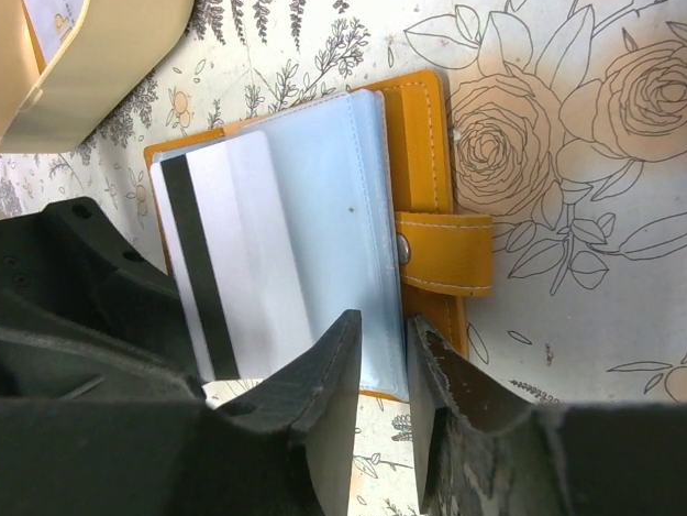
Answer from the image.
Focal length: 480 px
true distance the point at column 367, row 359 to the point at column 327, row 425:
3 in.
the point at column 30, row 329 range from camera:
6 in.
the point at column 649, row 328 camera distance:
4 in.
the point at column 378, row 350 distance from lens:
6 in.
closer: the point at column 327, row 425 or the point at column 367, row 359:
The point at column 327, row 425.
Euclidean the point at column 153, row 278–the point at column 649, row 328:
7 in.
the point at column 153, row 278 z distance from camera:
8 in.
depth at the point at column 385, row 435:
7 in.
